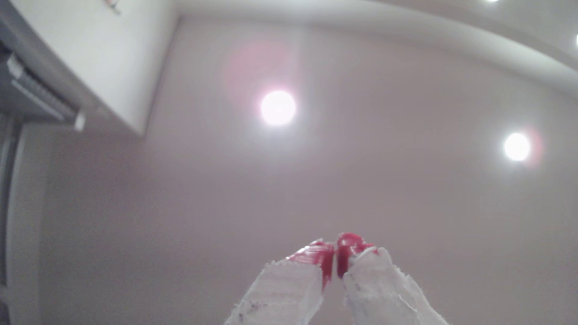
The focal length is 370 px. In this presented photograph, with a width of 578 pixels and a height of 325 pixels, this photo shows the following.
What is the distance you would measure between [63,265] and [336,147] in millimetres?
1136

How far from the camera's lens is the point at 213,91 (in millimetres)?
1281

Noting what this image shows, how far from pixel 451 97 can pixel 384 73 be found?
289 mm

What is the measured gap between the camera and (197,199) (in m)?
1.19

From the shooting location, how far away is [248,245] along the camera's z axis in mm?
1168

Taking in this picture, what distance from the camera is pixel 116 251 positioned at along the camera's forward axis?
3.685ft

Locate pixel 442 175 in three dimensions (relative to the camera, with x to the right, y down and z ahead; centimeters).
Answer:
(50.0, 1.9, 127.0)

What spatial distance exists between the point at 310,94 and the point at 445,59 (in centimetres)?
60.8

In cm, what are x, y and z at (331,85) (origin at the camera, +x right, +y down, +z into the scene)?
(10.1, -30.5, 131.9)

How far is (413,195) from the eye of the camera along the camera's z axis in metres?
1.24

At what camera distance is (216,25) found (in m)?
1.35

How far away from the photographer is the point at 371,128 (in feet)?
4.23

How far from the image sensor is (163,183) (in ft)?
3.92

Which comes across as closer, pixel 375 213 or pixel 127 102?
pixel 127 102

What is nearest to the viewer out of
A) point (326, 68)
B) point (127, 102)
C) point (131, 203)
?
point (127, 102)

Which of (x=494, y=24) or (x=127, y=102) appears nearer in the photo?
(x=127, y=102)

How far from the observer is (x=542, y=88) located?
1427mm

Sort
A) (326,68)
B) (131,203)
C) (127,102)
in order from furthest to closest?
1. (326,68)
2. (131,203)
3. (127,102)

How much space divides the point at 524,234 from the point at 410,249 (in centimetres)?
54.3

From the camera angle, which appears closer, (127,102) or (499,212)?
(127,102)

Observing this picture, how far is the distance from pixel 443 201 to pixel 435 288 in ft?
1.04

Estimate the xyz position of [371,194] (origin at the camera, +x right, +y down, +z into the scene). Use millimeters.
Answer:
(226, 83, 1234)

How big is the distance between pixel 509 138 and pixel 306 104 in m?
0.86
